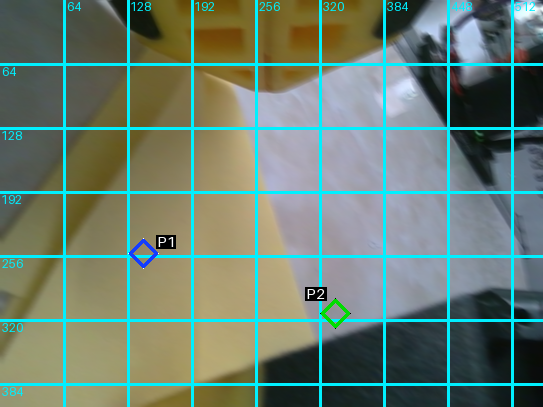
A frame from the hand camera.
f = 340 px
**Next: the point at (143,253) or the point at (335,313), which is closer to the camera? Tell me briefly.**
The point at (143,253), it seems.

